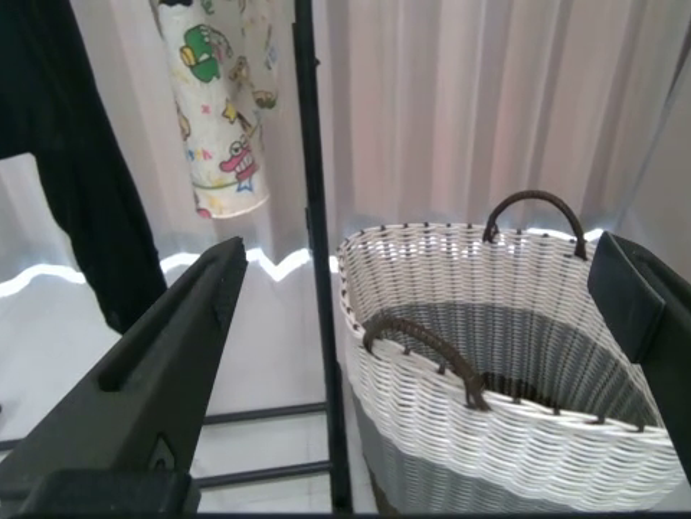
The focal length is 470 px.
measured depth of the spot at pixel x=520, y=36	112.9 cm
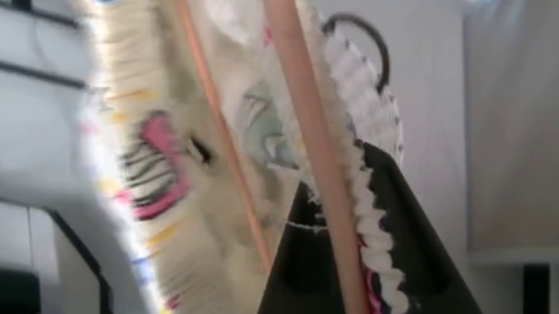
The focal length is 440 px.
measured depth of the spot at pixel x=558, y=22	114.1 cm
